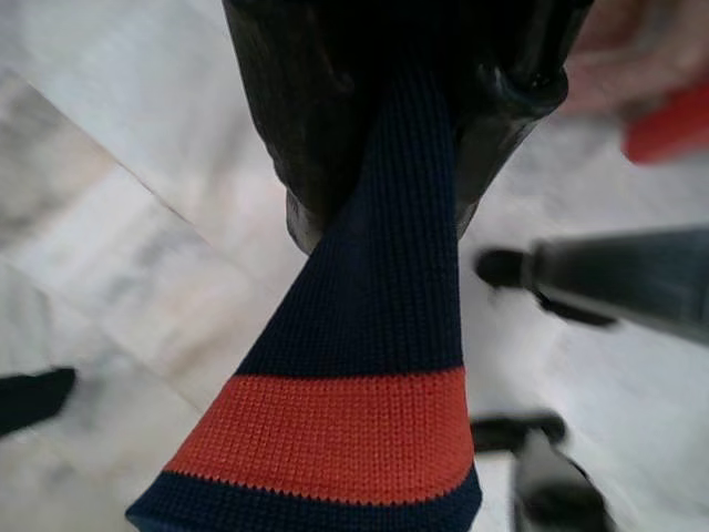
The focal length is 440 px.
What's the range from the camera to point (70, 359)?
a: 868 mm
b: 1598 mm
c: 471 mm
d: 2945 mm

a

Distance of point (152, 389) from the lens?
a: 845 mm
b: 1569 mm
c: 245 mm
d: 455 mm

a

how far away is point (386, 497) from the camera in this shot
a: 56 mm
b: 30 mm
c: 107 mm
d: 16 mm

a

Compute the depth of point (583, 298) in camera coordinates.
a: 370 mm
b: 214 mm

a

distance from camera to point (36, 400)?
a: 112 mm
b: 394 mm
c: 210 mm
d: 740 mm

d

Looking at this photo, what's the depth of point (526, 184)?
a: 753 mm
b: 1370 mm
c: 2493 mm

a

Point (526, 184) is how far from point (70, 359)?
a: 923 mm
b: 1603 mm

a

